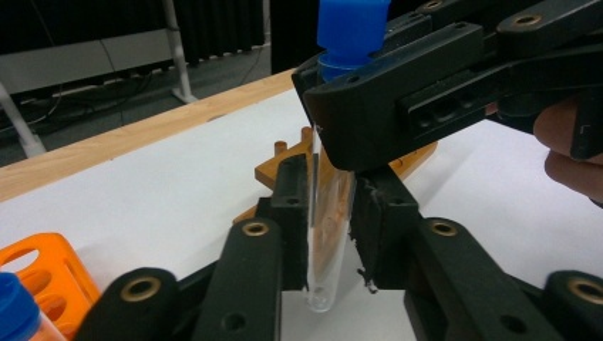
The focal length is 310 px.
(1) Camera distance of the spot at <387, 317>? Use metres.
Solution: 0.204
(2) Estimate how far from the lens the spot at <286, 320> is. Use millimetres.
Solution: 200
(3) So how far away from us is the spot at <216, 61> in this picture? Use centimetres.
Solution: 231.9
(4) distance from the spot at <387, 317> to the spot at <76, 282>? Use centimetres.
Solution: 18.6
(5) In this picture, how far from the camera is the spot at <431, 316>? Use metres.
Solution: 0.064
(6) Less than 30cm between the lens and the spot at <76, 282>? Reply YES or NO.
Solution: YES
